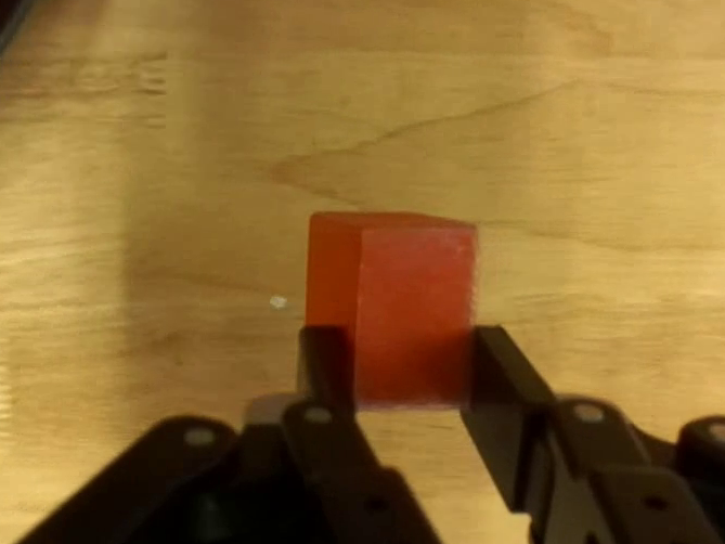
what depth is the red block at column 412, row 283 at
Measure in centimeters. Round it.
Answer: The distance between the lens and the red block at column 412, row 283 is 16 cm.
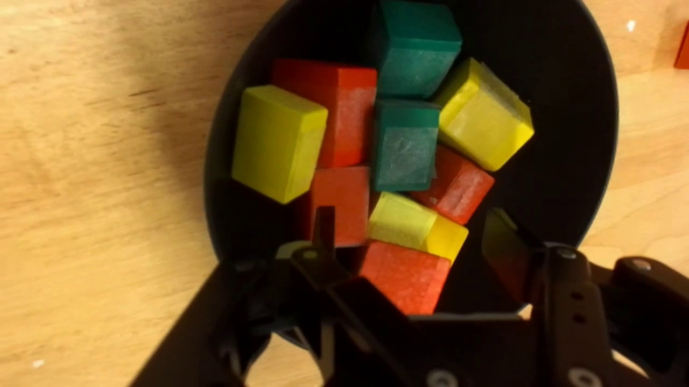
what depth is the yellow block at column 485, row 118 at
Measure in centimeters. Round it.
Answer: The distance between the lens and the yellow block at column 485, row 118 is 18 cm.
